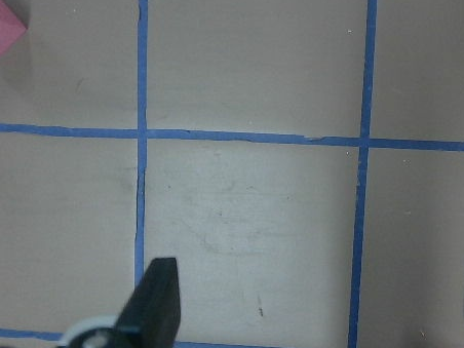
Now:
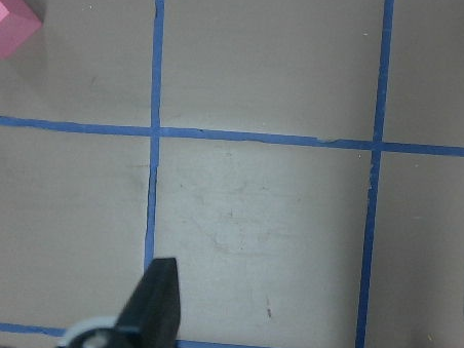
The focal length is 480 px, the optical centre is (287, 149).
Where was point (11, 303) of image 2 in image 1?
[4, 308]
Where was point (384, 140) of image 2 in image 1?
[371, 136]
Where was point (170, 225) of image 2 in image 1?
[160, 226]
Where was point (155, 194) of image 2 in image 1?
[144, 196]
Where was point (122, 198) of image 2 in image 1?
[111, 201]
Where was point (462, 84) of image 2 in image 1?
[448, 78]
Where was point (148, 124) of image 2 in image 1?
[134, 126]
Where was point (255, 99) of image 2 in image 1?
[241, 98]
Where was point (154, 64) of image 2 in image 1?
[139, 66]
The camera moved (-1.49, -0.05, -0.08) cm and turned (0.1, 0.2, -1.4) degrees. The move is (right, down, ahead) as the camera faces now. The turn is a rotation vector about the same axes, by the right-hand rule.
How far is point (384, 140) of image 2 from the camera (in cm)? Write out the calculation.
Match in image 1: (371, 136)
Lens distortion: small
Corrected for the turn = (371, 136) rotated by (-0.1, -0.2, 1.4) degrees = (370, 139)
Shift in x = 370 - 384 = -14 px
Pixels from centre = 370 - 287 = 83 px
Depth = (focal length × move right - pixels from centre × move ahead) / shift = (480 × (-1.49) - 83 × (-0.08)) / (-14) = (-715.2 - (-6.64)) / (-14) = -708.56 / (-14) = 50.6 cm
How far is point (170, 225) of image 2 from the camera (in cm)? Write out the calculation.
Match in image 1: (160, 226)
Lens distortion: small
Corrected for the turn = (160, 226) rotated by (-0.1, -0.2, 1.4) degrees = (156, 224)
Shift in x = 156 - 170 = -14 px
Pixels from centre = 156 - 287 = -131 px
Depth = (focal length × move right - pixels from centre × move ahead) / shift = (480 × (-1.49) - (-131) × (-0.08)) / (-14) = (-715.2 - 10.48) / (-14) = -725.68 / (-14) = 51.8 cm
